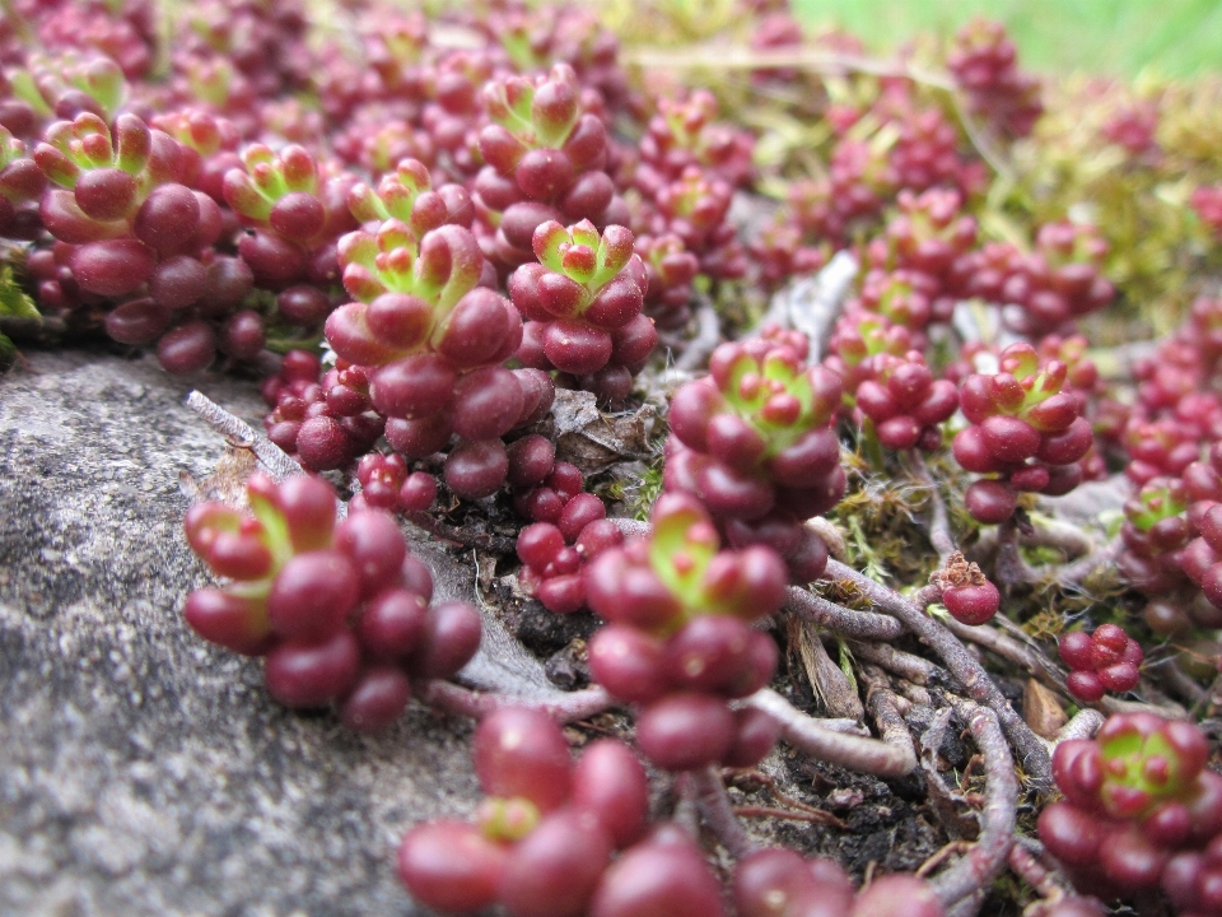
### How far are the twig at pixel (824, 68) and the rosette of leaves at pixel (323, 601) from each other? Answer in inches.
around 5.1 inches

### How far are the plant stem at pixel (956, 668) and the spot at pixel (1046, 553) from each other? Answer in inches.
around 1.0 inches

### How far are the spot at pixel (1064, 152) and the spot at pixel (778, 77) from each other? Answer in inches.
around 1.7 inches

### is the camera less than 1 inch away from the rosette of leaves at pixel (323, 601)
no

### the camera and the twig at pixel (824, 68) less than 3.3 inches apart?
no

